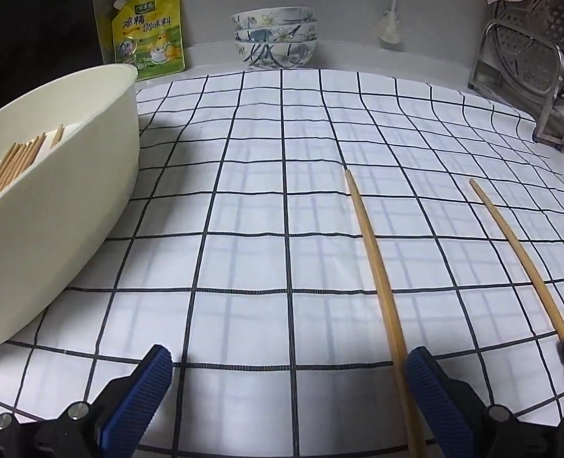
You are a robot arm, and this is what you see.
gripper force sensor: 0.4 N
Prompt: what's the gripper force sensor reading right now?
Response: 0.4 N

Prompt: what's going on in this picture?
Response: a gripper is over a white cloth with a dark grid pattern, with two thin wooden sticks lying on it, a cream tub holding more sticks on the left, and some stacked bowls and a yellow-green pouch at the back.

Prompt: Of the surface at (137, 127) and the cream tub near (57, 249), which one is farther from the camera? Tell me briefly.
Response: It would be the surface at (137, 127).

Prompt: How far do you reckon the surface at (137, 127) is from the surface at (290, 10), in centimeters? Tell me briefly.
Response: Roughly 26.7 cm in a straight line.

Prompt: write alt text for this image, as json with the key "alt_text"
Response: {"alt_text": "wooden sticks on a white checked tablecloth beside a cream tub, with patterned bowls and a yellow-green pouch in the background"}

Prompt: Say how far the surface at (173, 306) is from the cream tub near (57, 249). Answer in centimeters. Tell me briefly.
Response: Around 6.7 cm, point to point.

